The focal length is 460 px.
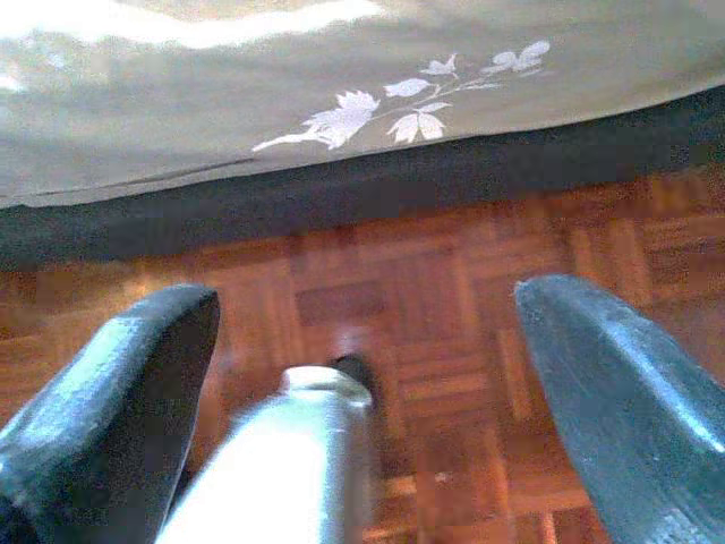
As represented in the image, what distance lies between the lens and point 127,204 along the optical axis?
0.46m

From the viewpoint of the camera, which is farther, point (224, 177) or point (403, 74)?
point (224, 177)

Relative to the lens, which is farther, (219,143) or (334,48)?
(219,143)

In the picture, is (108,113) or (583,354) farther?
(108,113)

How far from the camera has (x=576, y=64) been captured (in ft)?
1.08

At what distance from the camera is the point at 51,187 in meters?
0.40

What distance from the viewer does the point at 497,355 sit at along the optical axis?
2.179ft

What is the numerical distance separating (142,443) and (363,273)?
2.049 feet

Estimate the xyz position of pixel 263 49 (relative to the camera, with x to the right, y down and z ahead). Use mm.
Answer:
(-62, -136, 283)

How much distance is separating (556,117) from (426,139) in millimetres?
114

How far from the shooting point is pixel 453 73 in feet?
1.06

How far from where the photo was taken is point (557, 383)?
86 mm

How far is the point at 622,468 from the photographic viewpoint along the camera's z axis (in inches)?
2.70

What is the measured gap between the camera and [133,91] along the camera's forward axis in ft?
1.01

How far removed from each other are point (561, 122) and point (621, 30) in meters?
0.10

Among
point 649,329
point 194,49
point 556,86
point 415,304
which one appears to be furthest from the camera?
point 415,304

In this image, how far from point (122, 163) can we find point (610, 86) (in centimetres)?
39.9

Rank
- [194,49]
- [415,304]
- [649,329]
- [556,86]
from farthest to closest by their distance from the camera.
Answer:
[415,304] → [556,86] → [194,49] → [649,329]

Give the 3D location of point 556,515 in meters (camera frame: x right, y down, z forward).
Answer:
(0.278, 0.354, 0.657)

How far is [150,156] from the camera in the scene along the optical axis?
372 mm

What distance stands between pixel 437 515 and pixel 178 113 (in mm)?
637

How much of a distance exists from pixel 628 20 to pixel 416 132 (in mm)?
162

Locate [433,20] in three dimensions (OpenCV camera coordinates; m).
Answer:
(0.043, -0.151, 0.278)
